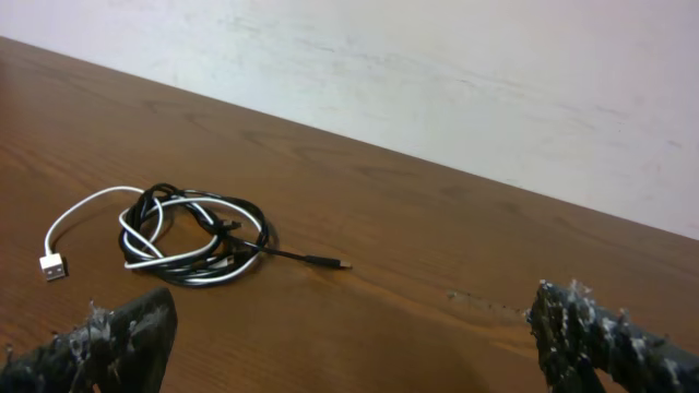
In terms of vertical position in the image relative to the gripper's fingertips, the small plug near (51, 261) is further up.
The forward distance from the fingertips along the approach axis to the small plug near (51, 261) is 6.5 in.
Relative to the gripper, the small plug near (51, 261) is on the left.
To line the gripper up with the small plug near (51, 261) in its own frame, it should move 9.5 in to the left and 3.9 in down.
